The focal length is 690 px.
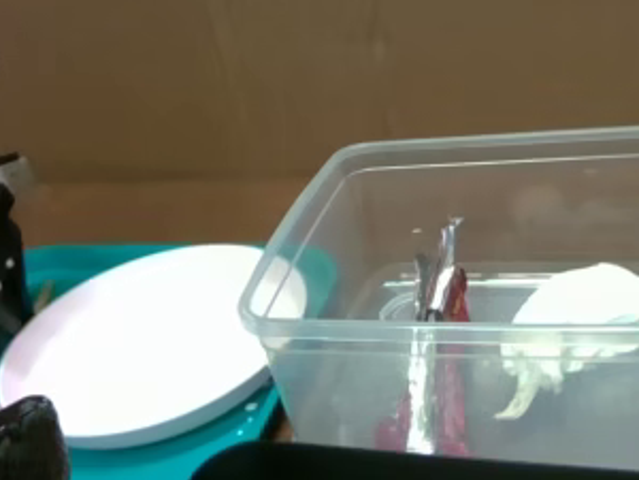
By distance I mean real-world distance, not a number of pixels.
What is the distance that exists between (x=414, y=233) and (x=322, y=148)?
0.817ft

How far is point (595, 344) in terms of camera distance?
0.814 ft

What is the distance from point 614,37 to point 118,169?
1.681ft

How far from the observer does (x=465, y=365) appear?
272 mm

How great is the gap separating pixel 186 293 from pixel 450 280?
0.197 m

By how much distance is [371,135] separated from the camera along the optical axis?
0.643 meters

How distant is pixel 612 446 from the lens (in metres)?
0.278

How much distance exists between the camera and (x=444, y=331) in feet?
0.866

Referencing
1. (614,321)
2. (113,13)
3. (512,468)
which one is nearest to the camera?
(512,468)

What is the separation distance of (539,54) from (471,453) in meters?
0.374

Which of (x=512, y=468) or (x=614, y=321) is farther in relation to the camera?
(x=614, y=321)

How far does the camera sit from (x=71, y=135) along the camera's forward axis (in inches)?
29.54

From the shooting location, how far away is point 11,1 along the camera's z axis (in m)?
0.687

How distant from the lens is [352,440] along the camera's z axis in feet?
1.053

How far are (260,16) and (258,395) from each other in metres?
0.361

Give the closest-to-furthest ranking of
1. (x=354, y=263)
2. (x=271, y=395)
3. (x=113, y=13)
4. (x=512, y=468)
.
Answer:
(x=512, y=468) < (x=271, y=395) < (x=354, y=263) < (x=113, y=13)

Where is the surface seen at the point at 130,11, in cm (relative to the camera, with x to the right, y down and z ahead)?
(-17.5, -21.4, 65.2)

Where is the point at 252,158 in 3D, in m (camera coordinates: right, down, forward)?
(-0.065, -0.082, 0.697)

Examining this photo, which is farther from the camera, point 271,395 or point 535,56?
point 535,56

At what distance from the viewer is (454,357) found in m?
0.270

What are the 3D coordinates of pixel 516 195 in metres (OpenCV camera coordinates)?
(0.120, -0.027, 0.411)

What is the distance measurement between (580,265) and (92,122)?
520 millimetres
